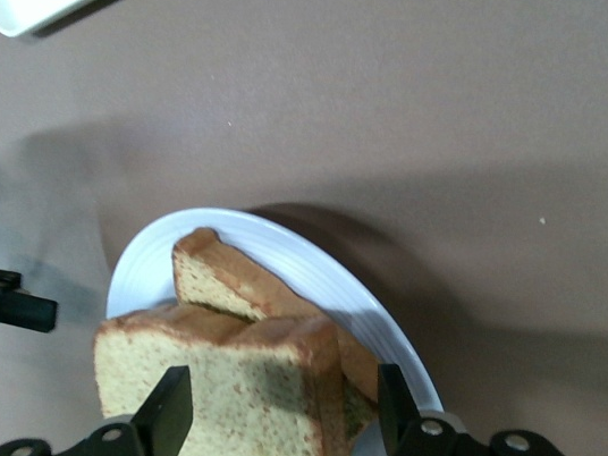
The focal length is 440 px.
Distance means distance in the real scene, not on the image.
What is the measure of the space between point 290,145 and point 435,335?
0.109m

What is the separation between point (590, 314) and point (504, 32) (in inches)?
4.22

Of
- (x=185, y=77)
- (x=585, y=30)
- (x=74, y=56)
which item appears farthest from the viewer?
(x=74, y=56)

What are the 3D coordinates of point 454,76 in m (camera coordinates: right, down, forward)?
(0.057, -0.057, 0.163)

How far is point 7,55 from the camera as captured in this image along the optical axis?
31.5 cm

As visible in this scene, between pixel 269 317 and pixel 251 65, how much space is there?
119mm

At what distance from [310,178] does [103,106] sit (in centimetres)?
15.3

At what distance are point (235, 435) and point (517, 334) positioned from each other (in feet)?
0.389

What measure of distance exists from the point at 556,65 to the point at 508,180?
0.042 m

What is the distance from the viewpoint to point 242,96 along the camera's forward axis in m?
0.217

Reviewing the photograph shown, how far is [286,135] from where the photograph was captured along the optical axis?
0.685 feet

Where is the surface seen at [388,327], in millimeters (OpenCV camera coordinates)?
(31, 36, 160)

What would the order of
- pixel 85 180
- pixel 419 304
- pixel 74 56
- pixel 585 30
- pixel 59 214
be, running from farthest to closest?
pixel 59 214
pixel 85 180
pixel 74 56
pixel 419 304
pixel 585 30

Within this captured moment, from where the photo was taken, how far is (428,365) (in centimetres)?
19.9

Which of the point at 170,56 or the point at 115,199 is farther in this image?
the point at 115,199

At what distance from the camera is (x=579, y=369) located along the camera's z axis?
165mm

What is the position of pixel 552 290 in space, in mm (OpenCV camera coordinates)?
(94, 24, 164)

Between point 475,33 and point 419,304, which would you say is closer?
point 475,33

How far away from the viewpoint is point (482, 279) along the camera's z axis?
6.96 inches

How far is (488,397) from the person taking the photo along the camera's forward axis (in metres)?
0.188

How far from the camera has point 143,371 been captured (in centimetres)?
19.4

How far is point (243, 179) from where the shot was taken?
0.229 metres

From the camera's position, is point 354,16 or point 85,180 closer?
point 354,16
